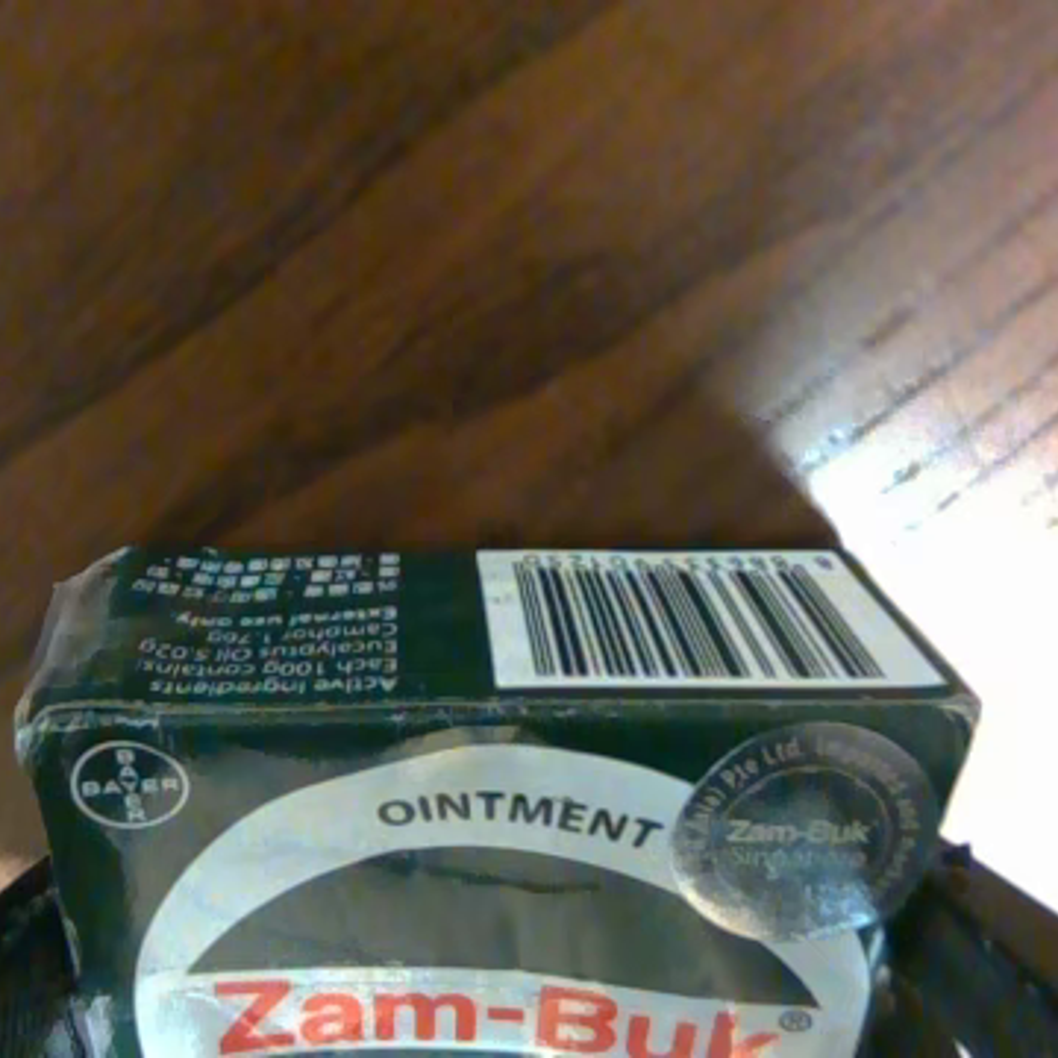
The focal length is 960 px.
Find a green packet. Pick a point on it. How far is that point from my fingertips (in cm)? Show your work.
Where the fingertips would meet: pixel (442, 874), depth ≈ 9.5 cm
Green packet: pixel (495, 803), depth ≈ 6.5 cm
Forward = object depth − fingertip depth = 6.5 − 9.5 = -3.0 cm
Right of the fingertips ≈ 0.4 cm
Down from the fingertips ≈ -1.6 cm
Distance = √(forward² + right² + down²) = √((-3.0)² + 0.4² + (-1.6)²) = 3.4 cm
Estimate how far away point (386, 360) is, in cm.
7.6
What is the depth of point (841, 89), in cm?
6.8
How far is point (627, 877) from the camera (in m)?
0.067
